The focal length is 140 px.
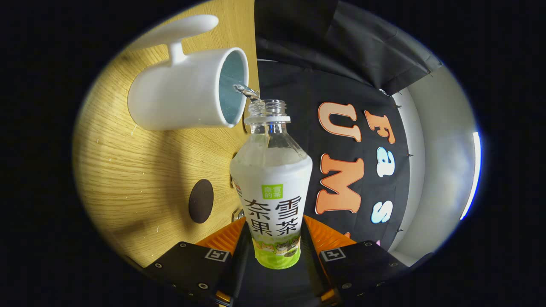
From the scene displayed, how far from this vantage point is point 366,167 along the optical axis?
0.689 metres

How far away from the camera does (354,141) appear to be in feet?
2.356

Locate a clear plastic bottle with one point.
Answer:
(272, 187)

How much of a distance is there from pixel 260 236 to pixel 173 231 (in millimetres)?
144

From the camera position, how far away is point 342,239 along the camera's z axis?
8.3cm

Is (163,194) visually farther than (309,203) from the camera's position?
No

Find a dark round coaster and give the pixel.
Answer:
(200, 200)

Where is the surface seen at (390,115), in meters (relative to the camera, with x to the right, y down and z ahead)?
(1.024, -0.451, 0.884)

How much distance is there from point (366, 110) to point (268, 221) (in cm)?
109.5

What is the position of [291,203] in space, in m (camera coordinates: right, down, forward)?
(0.010, 0.034, 0.088)

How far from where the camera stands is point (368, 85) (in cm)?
90.4

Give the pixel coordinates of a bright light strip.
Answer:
[476,175]

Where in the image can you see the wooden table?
(127, 171)

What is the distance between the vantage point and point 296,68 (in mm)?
798

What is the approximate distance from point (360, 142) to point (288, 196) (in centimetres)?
81.9

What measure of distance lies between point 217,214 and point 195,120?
30.9 centimetres

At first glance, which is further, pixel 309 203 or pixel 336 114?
pixel 336 114

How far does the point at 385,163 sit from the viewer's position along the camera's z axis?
28.72 inches

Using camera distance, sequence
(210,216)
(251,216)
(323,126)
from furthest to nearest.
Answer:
(323,126) → (210,216) → (251,216)

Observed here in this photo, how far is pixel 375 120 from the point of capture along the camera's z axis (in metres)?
0.814

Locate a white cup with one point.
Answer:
(187, 92)

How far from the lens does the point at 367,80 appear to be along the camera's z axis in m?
0.838
